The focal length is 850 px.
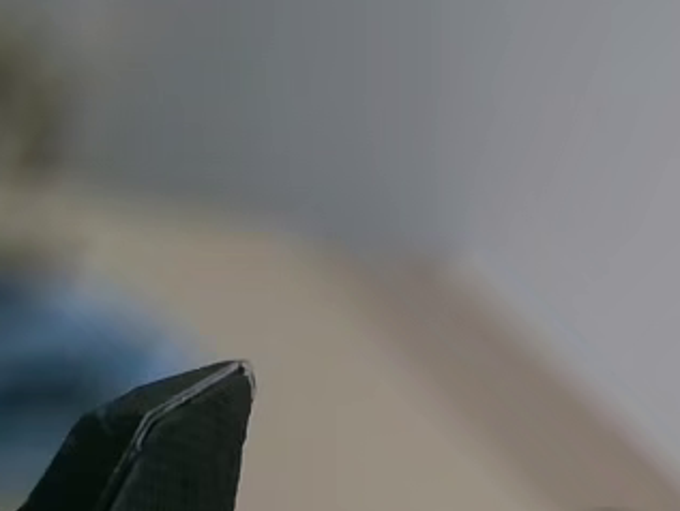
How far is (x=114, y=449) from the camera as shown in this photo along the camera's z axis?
0.237 ft

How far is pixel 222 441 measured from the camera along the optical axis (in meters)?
0.093

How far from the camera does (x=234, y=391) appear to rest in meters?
0.098

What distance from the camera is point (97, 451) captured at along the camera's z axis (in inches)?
2.86

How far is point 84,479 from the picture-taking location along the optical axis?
2.73 inches

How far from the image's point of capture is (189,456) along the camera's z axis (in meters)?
0.083

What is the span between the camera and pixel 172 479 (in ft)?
0.257
